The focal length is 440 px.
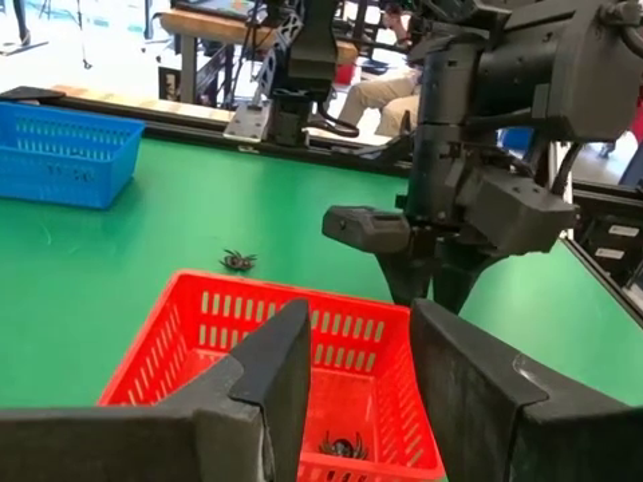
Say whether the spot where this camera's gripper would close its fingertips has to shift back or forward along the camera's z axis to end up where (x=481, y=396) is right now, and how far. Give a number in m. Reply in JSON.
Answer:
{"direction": "back", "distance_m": 0.041}

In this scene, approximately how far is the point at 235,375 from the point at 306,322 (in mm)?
27

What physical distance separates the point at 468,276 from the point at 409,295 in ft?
0.18

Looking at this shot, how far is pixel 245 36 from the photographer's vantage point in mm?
1629

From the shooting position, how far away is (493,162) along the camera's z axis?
0.31 metres

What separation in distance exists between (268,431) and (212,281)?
0.715 ft

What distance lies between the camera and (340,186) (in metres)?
0.57

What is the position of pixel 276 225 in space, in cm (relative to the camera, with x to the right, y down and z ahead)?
(-4.7, -1.6, 45.1)

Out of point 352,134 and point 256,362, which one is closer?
point 256,362

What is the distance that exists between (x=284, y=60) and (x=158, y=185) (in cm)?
22.3

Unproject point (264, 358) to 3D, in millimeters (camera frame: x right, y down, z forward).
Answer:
(-10, 20, 73)

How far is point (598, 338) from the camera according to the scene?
386 mm

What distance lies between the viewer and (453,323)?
9.0 centimetres

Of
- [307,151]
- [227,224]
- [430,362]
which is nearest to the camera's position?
[430,362]

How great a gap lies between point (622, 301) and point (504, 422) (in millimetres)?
473

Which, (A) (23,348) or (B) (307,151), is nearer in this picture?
(A) (23,348)

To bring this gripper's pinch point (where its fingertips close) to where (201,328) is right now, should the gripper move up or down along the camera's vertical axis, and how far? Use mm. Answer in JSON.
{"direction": "down", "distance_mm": 37}

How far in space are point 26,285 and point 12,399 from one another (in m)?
0.10

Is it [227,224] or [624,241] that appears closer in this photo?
[227,224]

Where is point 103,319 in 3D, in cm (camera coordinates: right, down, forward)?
(-15.1, 5.4, 29.7)

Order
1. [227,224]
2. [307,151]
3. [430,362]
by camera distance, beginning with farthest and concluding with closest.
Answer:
[307,151], [227,224], [430,362]

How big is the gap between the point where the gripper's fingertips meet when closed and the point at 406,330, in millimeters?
167

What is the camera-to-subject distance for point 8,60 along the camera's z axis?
10.481 feet

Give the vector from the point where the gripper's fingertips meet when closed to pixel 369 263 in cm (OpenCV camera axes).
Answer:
(3.6, 0.2, 31.3)

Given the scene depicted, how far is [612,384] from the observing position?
1.100ft

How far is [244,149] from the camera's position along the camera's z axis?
60.1cm

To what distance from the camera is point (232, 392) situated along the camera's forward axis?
6.2 cm
